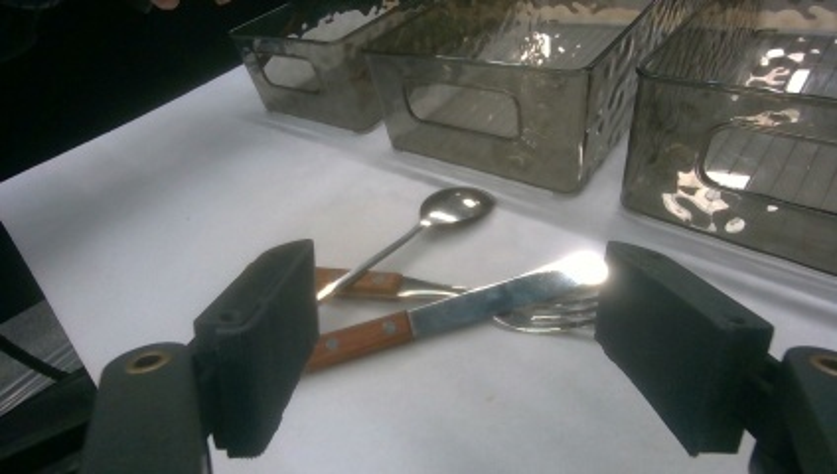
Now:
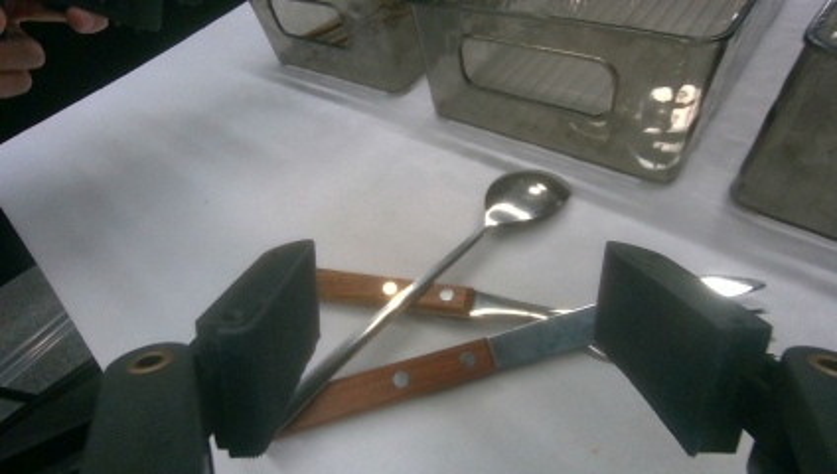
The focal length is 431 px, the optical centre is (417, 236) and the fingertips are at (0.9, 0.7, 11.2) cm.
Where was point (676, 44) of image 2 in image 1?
[557, 76]
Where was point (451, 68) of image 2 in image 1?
[400, 106]
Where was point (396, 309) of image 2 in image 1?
[334, 291]
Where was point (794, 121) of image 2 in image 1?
[647, 134]
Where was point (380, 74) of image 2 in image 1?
[347, 116]
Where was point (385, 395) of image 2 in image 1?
[318, 357]
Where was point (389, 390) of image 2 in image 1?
[322, 352]
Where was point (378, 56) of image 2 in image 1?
[345, 101]
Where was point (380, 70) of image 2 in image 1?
[347, 112]
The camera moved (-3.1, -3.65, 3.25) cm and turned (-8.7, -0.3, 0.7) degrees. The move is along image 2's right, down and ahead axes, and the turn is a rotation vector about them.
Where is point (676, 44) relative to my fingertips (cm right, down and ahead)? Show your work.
In image 1: (557, 76)
Lens distortion: small
With the camera's turn undone = (557, 76) rotated by (8.7, 0.3, -0.7) degrees = (567, -6)
Shift in x = 567 − 676 = -109 px
Pixels from centre = 567 − 417 = 150 px
Depth = (focal length × move right − pixels from centre × move ahead) / shift = (431 × (-3.1) − 150 × 3.25) / (-109) = (-1336.1 − 487.5) / (-109) = -1823.6 / (-109) = 16.7 cm
Right of the camera ≈ 10.1 cm
Down from the camera ≈ -7.6 cm
Offset = (right, down, depth) − fingertips = (10.1, -7.6, 16.7) − (0.9, 0.7, 11.2) = (9.2, -8.3, 5.5) cm
Between the fingers? no
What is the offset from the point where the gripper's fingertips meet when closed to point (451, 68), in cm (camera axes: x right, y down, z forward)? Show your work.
In image 1: (400, 106)
Lens distortion: small
With the camera's turn undone = (400, 106) rotated by (8.7, 0.3, -0.7) degrees = (399, 31)
Shift in x = 399 − 451 = -52 px
Pixels from centre = 399 − 417 = -18 px
Depth = (focal length × move right − pixels from centre × move ahead) / shift = (431 × (-3.1) − (-18) × 3.25) / (-52) = (-1336.1 − (-58.5)) / (-52) = -1277.6 / (-52) = 24.6 cm
Right of the camera = (x − centre x) × depth / focal length = (451 − 417) × 24.6 / 431 = 1.9 cm
Down from the camera = (y − centre y) × depth / focal length = (68 − 236) × 24.6 / 431 = -9.6 cm
Offset = (right, down, depth) − fingertips = (1.9, -9.6, 24.6) − (0.9, 0.7, 11.2) = (1.0, -10.3, 13.4) cm
Between the fingers? no
